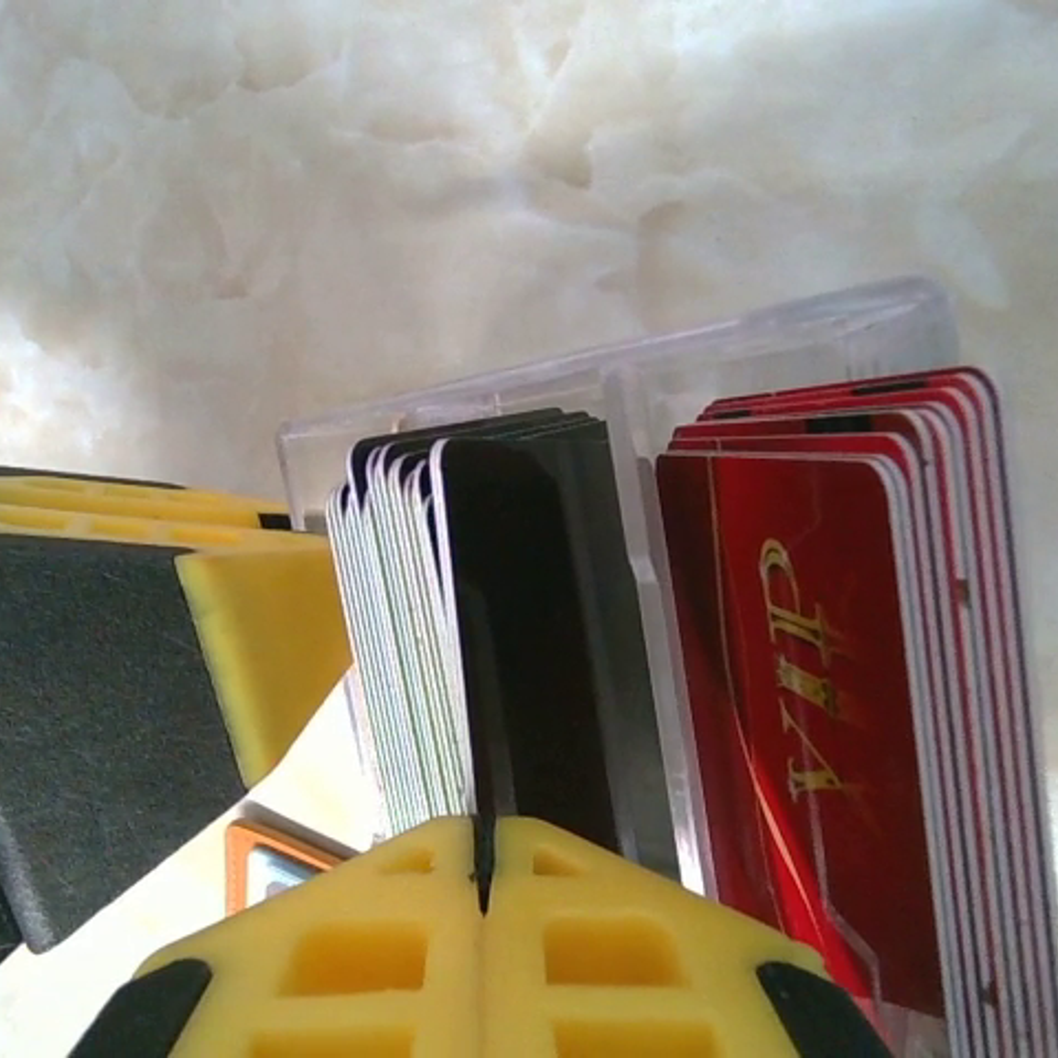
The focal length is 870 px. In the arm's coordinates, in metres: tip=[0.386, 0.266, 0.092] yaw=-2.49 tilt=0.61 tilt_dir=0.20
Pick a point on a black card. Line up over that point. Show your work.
Black card: pixel (516, 640)
Where the gripper would land: (712, 658)
Offset right in the picture: about -0.004 m
Offset up in the picture: about 0.022 m
Picture right, in the arm's axes = (cos(yaw), sin(yaw)) = (cos(-2.49), sin(-2.49)) = (-0.795, -0.606)
Picture up, in the arm's axes = (-sin(yaw), cos(yaw)) = (0.606, -0.795)
Move = offset right * picture right + offset up * picture up = -0.004 * (-0.795, -0.606) + 0.022 * (0.606, -0.795) = (0.017, -0.015) m
New position = tip + move = (0.386, 0.266) + (0.017, -0.015) = (0.403, 0.251) m
Distance to move = sqrt(0.017^2 + (-0.015)^2) = 0.023 m
Lined up to begin with (within 0.02 m)? 0.023 >= 0.02, so no
